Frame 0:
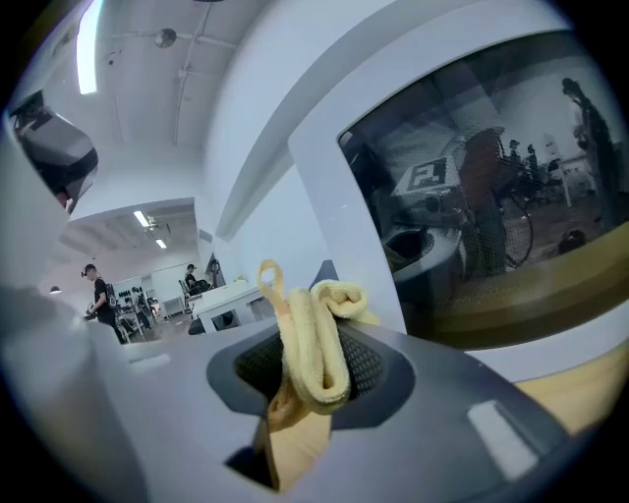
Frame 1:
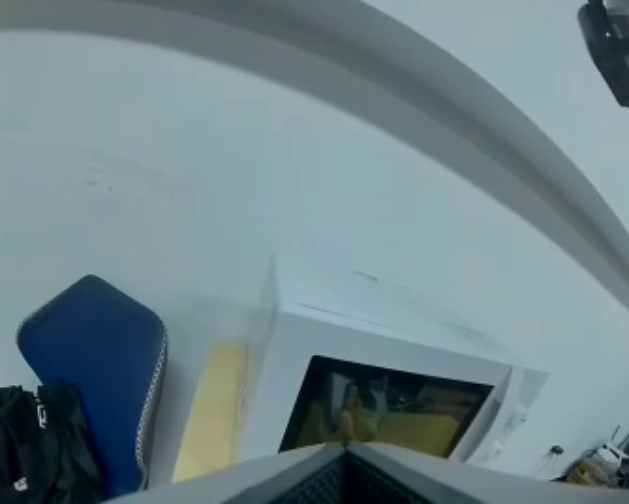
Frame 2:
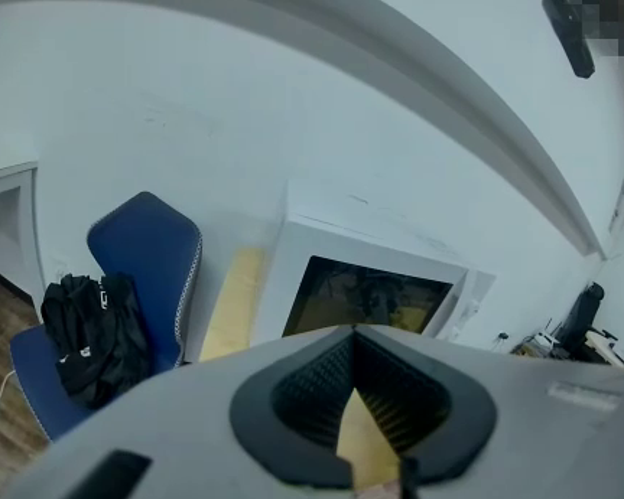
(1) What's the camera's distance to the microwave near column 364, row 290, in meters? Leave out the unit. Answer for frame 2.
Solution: 0.31
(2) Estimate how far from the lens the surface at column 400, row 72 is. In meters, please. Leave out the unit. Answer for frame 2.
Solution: 0.52
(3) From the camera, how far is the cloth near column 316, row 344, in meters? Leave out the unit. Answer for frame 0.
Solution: 0.08
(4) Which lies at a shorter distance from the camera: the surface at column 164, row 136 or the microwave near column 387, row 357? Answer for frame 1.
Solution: microwave near column 387, row 357
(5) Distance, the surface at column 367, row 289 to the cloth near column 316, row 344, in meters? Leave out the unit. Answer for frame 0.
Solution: 0.05
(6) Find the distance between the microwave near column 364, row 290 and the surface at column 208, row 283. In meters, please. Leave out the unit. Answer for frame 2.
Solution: 0.61
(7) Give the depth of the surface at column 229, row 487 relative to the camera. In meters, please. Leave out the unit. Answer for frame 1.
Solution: 0.06
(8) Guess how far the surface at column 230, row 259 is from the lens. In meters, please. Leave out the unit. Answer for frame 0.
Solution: 1.86
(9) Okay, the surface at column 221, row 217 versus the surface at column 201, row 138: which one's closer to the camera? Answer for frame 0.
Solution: surface at column 221, row 217
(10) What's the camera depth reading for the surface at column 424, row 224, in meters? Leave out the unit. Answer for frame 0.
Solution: 0.07
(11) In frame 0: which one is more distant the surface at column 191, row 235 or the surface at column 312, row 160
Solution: surface at column 191, row 235
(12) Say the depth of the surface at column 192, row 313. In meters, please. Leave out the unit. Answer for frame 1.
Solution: 0.64
